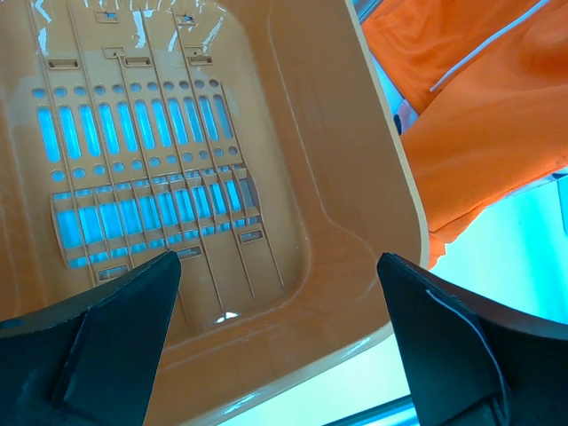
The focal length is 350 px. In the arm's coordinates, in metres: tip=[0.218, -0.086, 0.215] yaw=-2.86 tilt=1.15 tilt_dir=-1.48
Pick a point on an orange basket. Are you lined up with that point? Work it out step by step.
Orange basket: at (337, 169)
Where the gripper would land if lowered vertically: (202, 283)
Error right in the picture ≈ 0.096 m
Error up in the picture ≈ 0.098 m
Picture right, in the arm's axes = (cos(yaw), sin(yaw)) = (cos(-2.86), sin(-2.86)) = (-0.961, -0.278)
Picture up, in the arm's axes = (-sin(yaw), cos(yaw)) = (0.278, -0.961)
Move = error right * picture right + error up * picture up = 0.096 * (-0.961, -0.278) + 0.098 * (0.278, -0.961) = (-0.065, -0.121) m
Target = tip + move = (0.218, -0.086) + (-0.065, -0.121) = (0.153, -0.207) m
Length of the move = sqrt((-0.065)^2 + (-0.121)^2) = 0.137 m
Lined up (within 0.02 m)? 0.137 >= 0.02, so no
